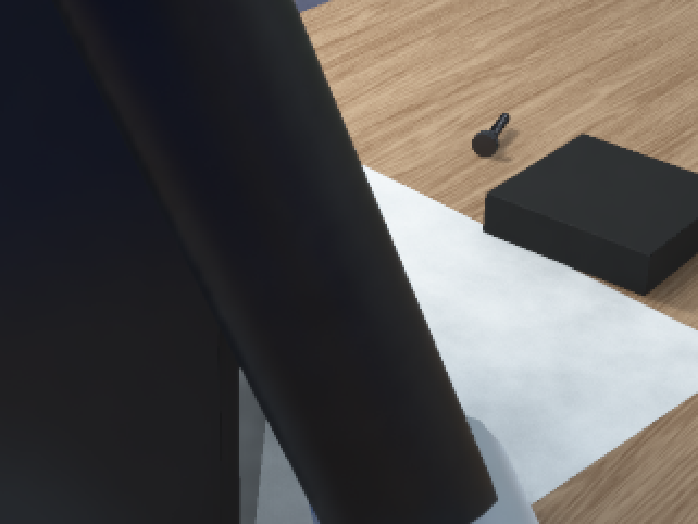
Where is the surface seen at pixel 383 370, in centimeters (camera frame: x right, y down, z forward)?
(1.1, 3.4, 49.1)

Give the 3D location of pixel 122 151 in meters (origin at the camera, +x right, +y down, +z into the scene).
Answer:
(-0.081, -0.040, 0.572)

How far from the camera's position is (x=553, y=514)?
0.80m

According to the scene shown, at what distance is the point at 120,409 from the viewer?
0.63 meters

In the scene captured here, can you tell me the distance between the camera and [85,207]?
0.58 metres

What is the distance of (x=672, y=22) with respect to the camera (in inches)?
54.42

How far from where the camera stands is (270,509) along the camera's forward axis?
79.4 centimetres

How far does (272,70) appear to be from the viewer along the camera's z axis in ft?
1.43

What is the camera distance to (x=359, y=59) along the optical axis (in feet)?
4.22

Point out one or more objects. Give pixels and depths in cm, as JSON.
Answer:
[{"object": "box", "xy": [609, 211], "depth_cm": 101.0}]

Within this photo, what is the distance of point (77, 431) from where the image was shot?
636 millimetres
